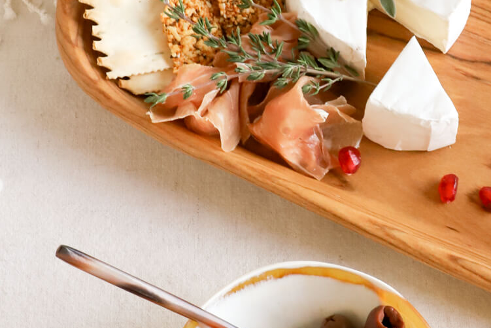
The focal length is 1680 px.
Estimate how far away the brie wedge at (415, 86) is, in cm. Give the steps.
Endpoints: (412, 36), (412, 151)
Physical size ≈ 5.5 cm
Size in the image = 151 - 36 = 115 px
Distance = focal length × physical size / size in the image = 1680 × 5.5 / 115 = 80.3 cm
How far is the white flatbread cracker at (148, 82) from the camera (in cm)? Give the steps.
Endpoints: (120, 87), (173, 75)
Physical size ≈ 2.7 cm
Size in the image = √((173 - 120)² + (87 - 75)²) = 54 px
Distance = focal length × physical size / size in the image = 1680 × 2.7 / 54 = 84.0 cm
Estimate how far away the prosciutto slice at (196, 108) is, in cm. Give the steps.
Endpoints: (148, 111), (236, 146)
Physical size ≈ 4.5 cm
Size in the image = √((236 - 148)² + (146 - 111)²) = 95 px
Distance = focal length × physical size / size in the image = 1680 × 4.5 / 95 = 79.6 cm
